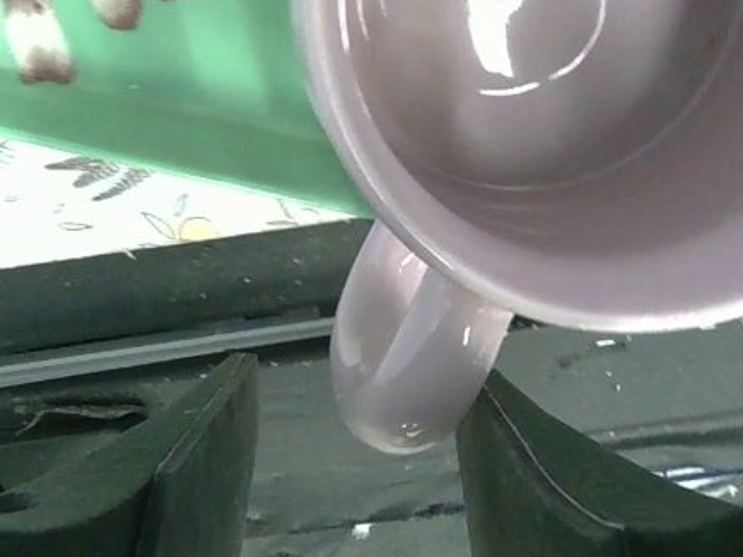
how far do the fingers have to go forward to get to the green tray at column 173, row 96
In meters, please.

0.064

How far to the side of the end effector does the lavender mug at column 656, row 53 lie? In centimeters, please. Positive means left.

-6.2

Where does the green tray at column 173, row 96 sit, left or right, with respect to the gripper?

left

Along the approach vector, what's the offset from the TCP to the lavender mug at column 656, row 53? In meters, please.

0.051

